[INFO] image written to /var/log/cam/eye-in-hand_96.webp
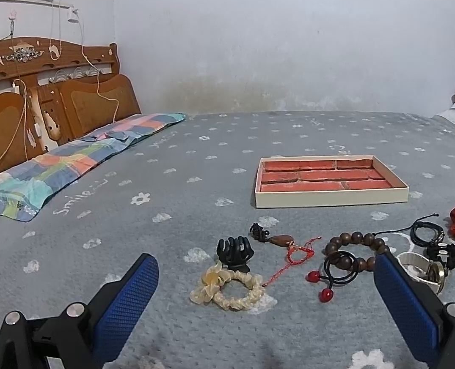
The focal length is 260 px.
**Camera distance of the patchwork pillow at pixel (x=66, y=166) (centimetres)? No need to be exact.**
About 77 centimeters.

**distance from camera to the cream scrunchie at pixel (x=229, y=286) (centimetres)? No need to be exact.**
About 32 centimeters.

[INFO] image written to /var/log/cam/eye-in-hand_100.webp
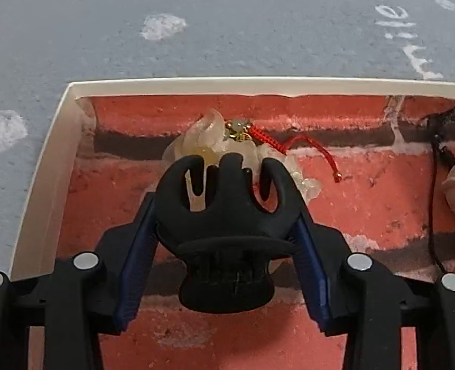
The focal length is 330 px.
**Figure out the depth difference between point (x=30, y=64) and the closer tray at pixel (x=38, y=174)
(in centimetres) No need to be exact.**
About 9 centimeters.

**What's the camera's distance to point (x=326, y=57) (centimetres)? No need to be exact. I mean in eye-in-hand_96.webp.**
About 152 centimeters.

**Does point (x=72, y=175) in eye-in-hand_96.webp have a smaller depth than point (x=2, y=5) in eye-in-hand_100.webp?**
No.

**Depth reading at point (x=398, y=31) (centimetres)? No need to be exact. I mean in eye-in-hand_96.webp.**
About 132 centimeters.

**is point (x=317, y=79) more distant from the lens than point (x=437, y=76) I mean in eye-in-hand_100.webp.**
No.

